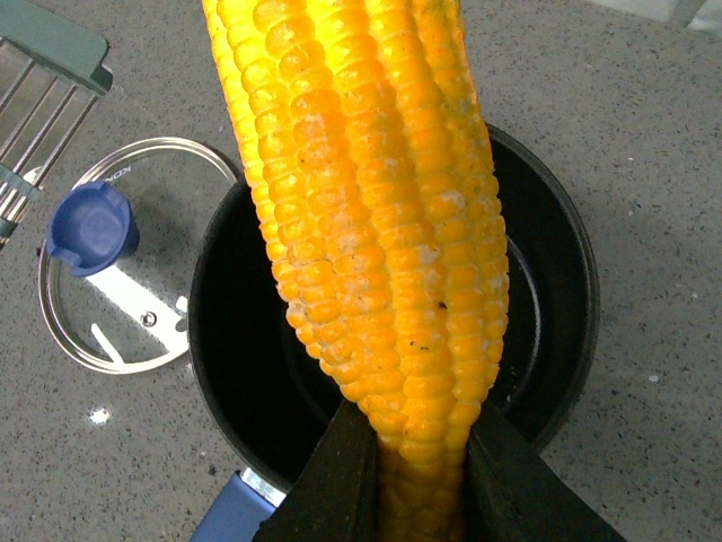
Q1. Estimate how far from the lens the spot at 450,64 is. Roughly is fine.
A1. Somewhere near 7 centimeters.

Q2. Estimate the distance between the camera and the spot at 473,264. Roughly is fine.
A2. The spot at 473,264 sits about 7 centimeters away.

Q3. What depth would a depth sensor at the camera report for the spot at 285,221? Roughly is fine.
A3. Looks like 8 centimeters.

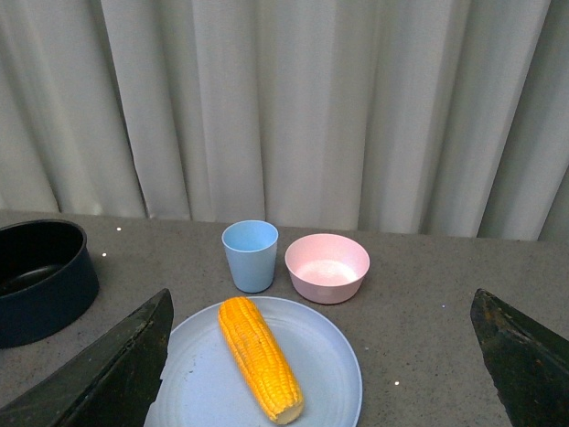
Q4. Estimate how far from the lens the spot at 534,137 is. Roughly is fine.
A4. Somewhere near 57 centimeters.

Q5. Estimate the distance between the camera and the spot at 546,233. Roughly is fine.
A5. The spot at 546,233 sits about 65 centimeters away.

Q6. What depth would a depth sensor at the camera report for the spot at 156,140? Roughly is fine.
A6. Looks like 60 centimeters.

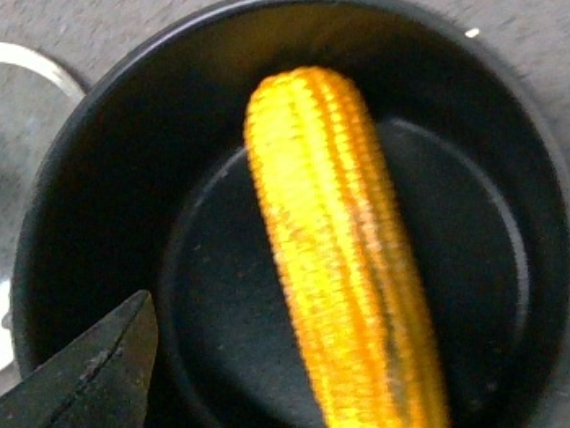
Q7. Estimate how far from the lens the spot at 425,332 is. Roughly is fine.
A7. Somewhere near 22 centimeters.

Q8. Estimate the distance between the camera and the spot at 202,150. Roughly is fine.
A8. The spot at 202,150 sits about 28 centimeters away.

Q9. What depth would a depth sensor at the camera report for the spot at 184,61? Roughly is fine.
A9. Looks like 22 centimeters.

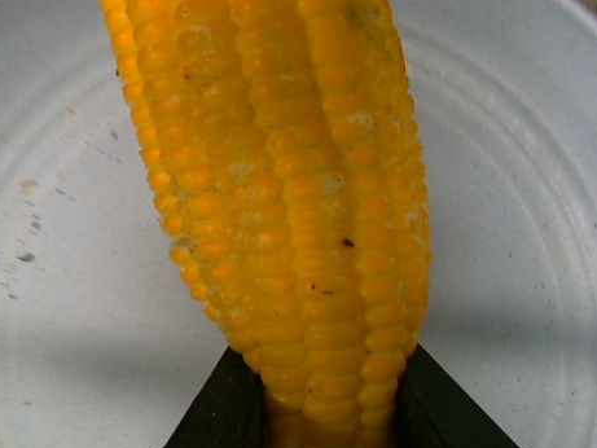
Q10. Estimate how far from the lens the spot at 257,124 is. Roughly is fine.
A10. Somewhere near 7 centimeters.

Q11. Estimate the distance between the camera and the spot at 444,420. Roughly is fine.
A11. The spot at 444,420 sits about 7 centimeters away.

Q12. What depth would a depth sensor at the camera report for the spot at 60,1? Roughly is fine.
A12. Looks like 12 centimeters.

